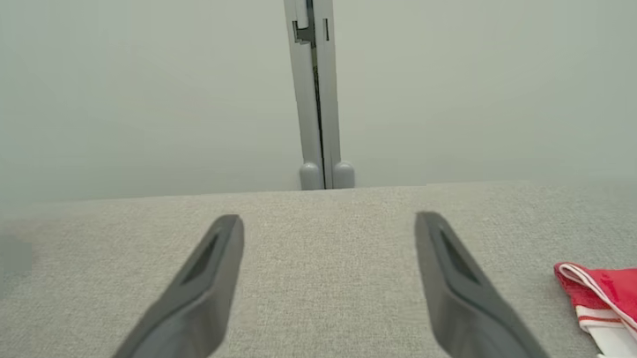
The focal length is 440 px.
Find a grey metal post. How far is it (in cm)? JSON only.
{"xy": [308, 52], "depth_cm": 74.9}
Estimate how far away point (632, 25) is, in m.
0.66
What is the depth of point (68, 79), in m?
0.80
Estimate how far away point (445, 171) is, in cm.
82.4
